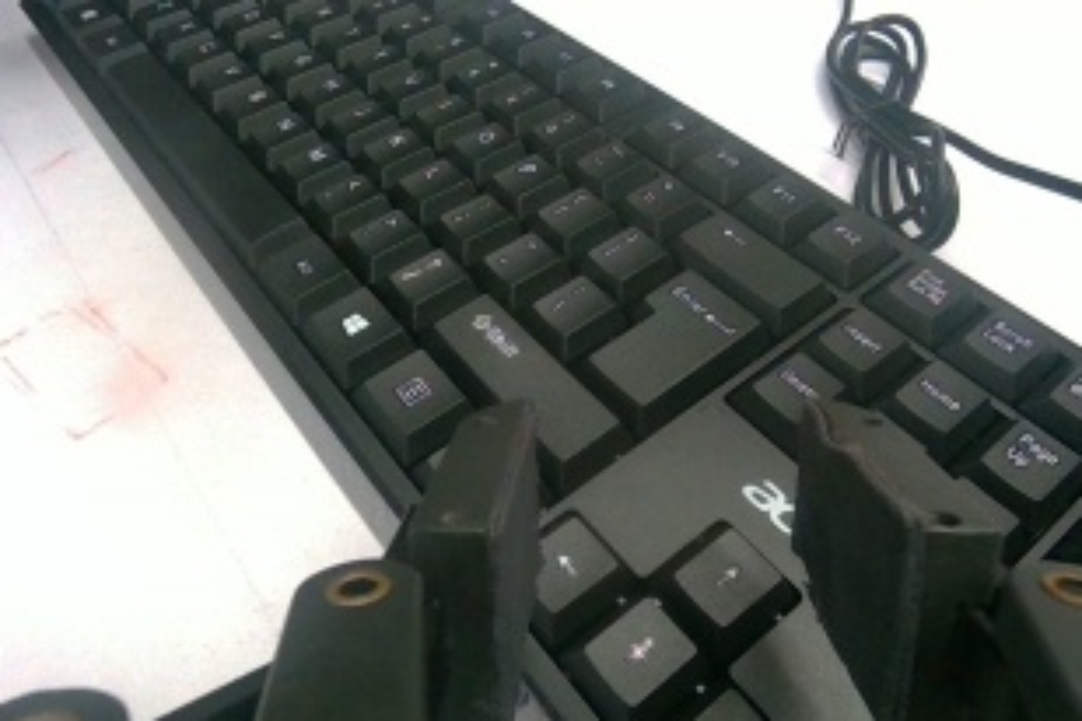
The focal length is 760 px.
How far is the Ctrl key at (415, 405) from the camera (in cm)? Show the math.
Real size ≈ 1.7 cm
Endpoints: (380, 432), (450, 379)
Size in the image = √((450 − 380)² + (432 − 379)²) = 88 px
Distance = focal length × real size ÷ size in the image = 760 × 1.7 ÷ 88 = 14.7 cm
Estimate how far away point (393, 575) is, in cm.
7.0
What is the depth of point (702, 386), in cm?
15.1
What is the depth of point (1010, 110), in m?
0.247
